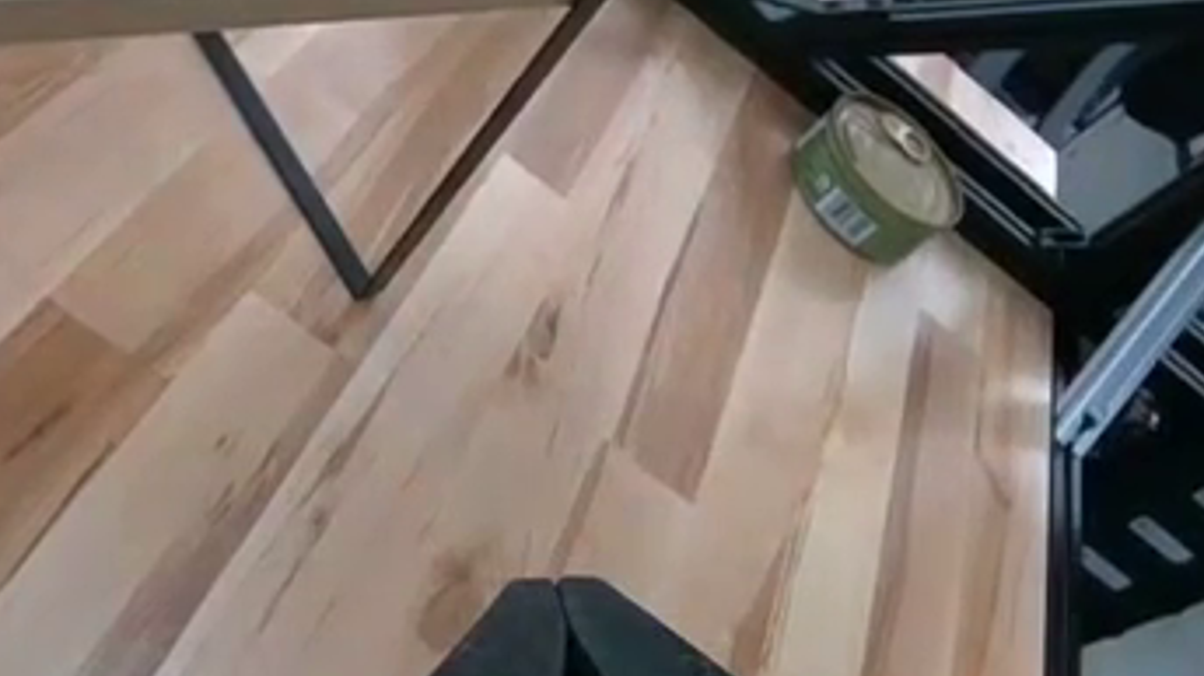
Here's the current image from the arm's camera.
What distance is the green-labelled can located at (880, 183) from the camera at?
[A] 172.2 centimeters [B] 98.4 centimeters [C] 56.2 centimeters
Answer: [C] 56.2 centimeters
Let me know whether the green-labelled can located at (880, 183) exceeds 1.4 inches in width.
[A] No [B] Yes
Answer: [B] Yes
